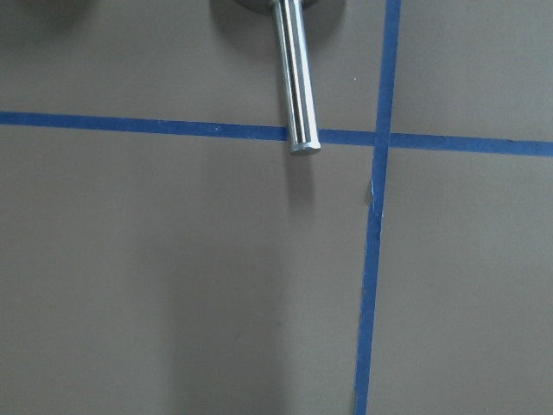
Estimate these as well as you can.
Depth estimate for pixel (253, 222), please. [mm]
290 mm
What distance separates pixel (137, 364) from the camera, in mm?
301 mm
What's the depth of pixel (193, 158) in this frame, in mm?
292 mm
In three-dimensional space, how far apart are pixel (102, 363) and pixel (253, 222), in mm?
159 mm
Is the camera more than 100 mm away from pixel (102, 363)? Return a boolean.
true
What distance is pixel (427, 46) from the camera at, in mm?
275 mm
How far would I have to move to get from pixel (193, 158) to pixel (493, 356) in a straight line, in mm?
255 mm
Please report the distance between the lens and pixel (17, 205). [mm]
304 mm
